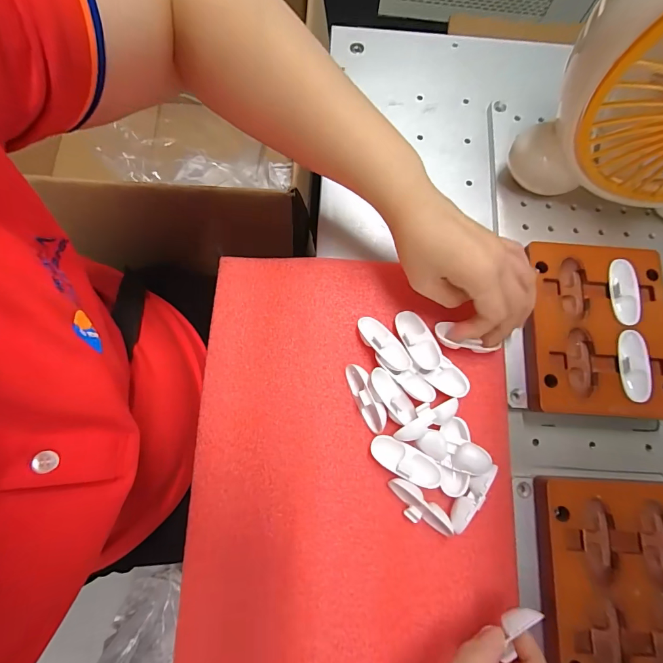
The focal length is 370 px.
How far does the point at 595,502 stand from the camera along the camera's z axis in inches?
11.17

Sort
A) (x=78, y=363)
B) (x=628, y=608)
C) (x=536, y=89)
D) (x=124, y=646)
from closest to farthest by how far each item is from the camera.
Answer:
(x=78, y=363)
(x=628, y=608)
(x=536, y=89)
(x=124, y=646)

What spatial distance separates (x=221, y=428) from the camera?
1.021ft

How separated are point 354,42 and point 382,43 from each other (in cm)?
3.2

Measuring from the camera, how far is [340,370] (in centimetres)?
31.5

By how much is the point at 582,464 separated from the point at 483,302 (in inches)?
6.96

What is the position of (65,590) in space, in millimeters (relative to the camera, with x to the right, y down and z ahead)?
(-147, 143, 203)

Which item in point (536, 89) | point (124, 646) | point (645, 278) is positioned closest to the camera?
point (645, 278)

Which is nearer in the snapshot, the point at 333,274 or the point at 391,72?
the point at 333,274

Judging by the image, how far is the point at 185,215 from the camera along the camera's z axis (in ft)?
1.53

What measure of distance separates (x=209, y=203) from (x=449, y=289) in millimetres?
324

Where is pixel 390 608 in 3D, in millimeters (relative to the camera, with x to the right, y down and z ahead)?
(44, 208, 275)

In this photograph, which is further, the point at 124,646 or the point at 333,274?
the point at 124,646

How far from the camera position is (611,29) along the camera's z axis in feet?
0.78

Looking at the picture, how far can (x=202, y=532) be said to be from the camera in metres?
0.30

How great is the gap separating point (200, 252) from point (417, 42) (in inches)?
14.23

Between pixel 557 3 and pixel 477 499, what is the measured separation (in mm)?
1424

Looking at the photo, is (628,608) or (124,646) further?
(124,646)

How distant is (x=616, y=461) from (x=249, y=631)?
33.0cm

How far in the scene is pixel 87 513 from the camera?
217 millimetres

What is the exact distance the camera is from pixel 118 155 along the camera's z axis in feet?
1.73

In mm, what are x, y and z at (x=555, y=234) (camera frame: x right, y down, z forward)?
(217, -94, 354)

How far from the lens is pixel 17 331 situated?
0.551ft
